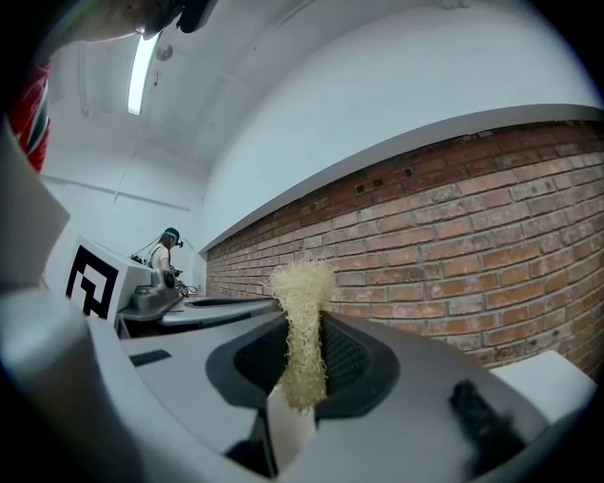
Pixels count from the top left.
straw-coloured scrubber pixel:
<303, 282>
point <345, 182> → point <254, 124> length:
53.0 inches
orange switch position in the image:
not in frame
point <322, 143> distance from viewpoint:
21.3 inches
